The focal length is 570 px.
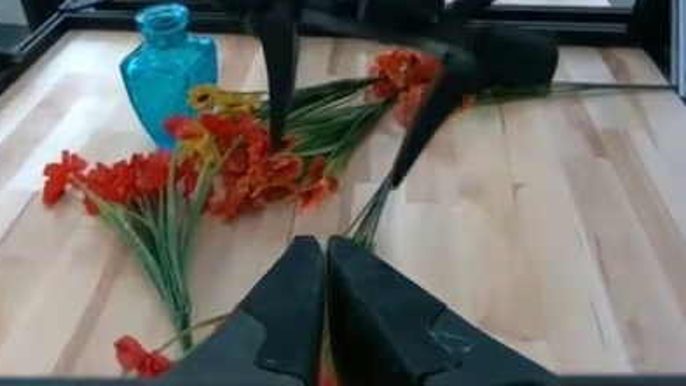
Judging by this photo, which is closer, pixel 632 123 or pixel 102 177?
pixel 102 177

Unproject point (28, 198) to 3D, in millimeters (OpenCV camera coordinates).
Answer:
(-274, 5, 462)

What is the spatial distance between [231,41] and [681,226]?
50.6 centimetres

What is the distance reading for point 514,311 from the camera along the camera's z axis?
0.397 m

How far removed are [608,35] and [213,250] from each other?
0.535m

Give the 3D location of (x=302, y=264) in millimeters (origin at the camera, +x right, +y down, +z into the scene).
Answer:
(-7, 11, 91)

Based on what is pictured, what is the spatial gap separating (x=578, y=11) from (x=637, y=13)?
7.2 centimetres

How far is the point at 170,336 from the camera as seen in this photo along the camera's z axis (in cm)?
36.7

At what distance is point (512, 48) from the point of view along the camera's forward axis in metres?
0.293

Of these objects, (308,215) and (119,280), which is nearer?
(119,280)

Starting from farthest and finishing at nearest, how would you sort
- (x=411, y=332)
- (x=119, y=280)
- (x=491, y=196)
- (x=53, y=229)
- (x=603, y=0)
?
(x=603, y=0) > (x=491, y=196) > (x=53, y=229) > (x=119, y=280) > (x=411, y=332)

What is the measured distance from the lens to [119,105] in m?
0.575

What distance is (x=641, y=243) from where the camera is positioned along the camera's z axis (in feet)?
1.476

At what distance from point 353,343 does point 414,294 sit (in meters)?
0.011

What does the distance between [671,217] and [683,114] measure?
0.165 metres

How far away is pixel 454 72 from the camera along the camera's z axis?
0.982 ft

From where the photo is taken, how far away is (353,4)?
0.993 feet

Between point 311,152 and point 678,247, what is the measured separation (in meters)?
0.282

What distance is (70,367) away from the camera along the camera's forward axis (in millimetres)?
345

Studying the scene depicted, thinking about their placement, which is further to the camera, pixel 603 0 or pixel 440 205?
pixel 603 0

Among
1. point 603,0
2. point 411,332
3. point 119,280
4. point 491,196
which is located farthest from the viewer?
point 603,0

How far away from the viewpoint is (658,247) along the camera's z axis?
447 mm

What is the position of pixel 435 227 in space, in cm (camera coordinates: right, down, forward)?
(6.9, 2.6, 45.4)
